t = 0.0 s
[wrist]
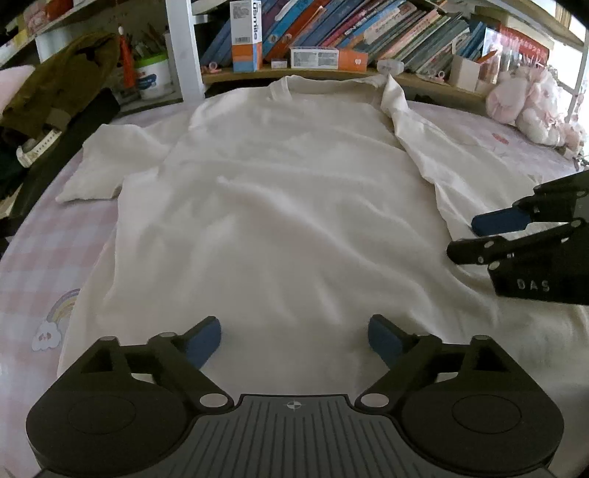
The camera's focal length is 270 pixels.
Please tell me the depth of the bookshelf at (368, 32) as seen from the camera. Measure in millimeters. 408
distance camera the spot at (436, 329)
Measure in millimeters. 150
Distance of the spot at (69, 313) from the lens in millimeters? 160
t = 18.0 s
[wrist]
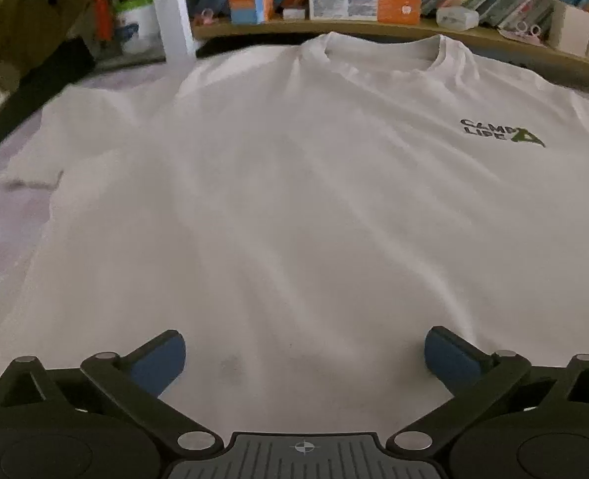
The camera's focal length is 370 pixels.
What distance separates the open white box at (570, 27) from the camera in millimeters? 344
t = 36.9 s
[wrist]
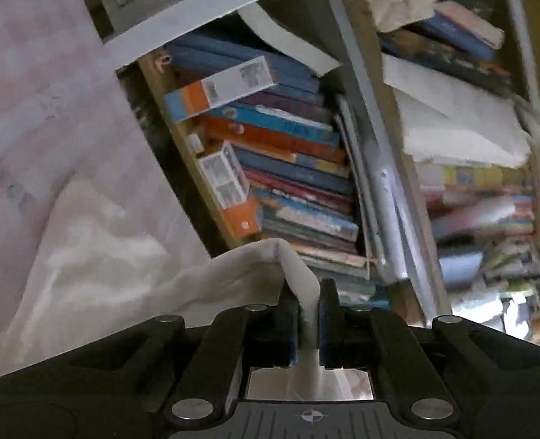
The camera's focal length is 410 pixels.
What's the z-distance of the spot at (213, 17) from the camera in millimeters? 446
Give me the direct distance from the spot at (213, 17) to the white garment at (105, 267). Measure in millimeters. 308
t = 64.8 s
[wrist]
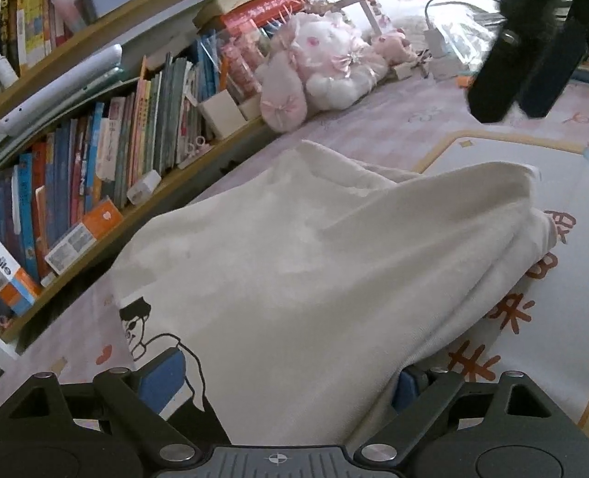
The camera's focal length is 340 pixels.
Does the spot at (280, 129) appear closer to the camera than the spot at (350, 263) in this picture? no
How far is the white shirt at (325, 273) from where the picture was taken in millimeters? 202
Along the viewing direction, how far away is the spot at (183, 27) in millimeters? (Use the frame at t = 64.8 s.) 603
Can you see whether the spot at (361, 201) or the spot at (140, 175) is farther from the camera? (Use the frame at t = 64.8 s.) spot at (140, 175)
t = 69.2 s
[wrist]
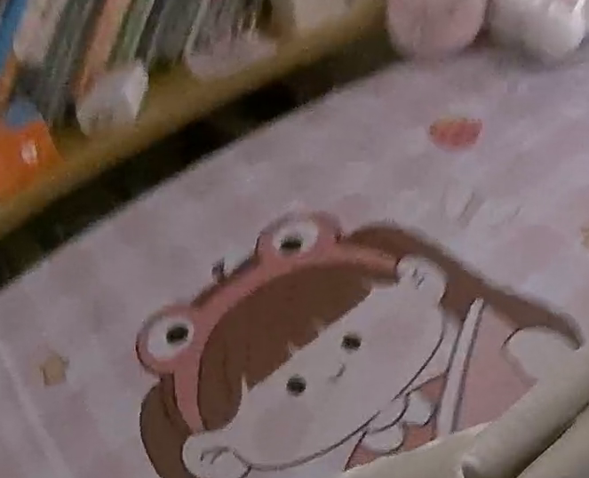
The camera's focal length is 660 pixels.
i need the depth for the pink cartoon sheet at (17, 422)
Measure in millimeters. 352
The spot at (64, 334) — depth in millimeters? 393
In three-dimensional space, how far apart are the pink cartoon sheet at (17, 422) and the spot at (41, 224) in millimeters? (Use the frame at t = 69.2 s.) 180
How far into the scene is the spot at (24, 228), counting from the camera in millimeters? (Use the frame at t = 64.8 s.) 454
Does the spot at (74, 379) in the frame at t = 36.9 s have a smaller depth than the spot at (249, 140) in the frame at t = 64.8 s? yes
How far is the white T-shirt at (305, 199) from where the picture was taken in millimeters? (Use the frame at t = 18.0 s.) 219
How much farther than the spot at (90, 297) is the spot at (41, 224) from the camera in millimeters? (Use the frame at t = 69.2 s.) 76
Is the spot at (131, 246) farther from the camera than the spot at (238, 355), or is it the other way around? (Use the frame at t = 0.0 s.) spot at (131, 246)
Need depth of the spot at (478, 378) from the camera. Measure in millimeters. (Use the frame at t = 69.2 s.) 303
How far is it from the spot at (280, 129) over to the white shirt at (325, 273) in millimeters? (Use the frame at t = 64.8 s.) 405
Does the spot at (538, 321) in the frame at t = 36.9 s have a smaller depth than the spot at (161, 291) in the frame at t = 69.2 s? no
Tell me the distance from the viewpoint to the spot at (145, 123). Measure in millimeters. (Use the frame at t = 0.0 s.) 384
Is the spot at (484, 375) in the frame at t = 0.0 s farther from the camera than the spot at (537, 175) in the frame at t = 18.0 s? no
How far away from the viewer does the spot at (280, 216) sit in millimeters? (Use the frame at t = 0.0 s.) 214
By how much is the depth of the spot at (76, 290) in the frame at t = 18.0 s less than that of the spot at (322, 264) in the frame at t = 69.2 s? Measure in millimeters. 208
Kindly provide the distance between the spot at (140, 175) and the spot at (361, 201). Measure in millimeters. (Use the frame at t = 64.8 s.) 443
